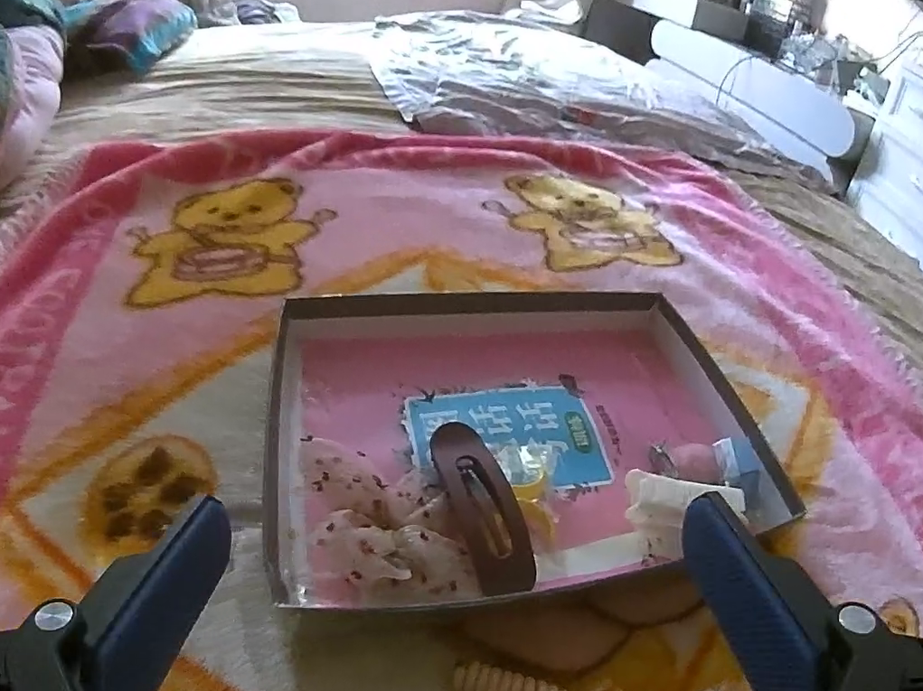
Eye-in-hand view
Q: Versus the long dark brown hair clip, is the shallow brown-rimmed box located at column 426, row 313 closer or farther in camera depth?
A: Farther
Q: Hey, in this wrist-cam shot, is the shallow brown-rimmed box located at column 426, row 313 down or up from the long dark brown hair clip?
A: Up
Q: Given a 1.5 cm finger opening, is the long dark brown hair clip too wide?
A: Yes
